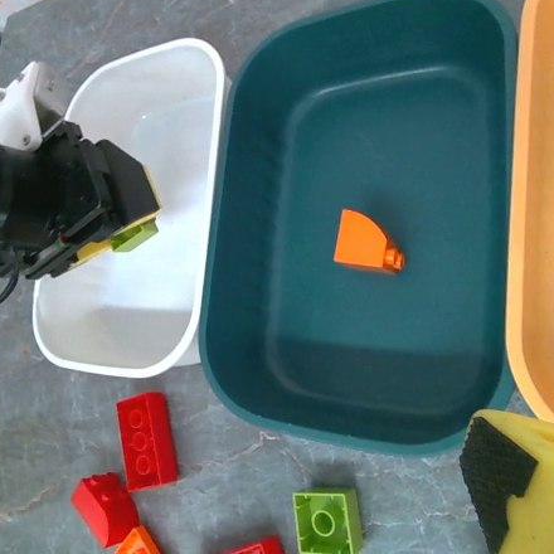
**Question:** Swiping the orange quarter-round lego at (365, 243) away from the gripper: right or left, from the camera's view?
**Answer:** right

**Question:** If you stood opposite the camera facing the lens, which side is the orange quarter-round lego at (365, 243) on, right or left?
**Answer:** left

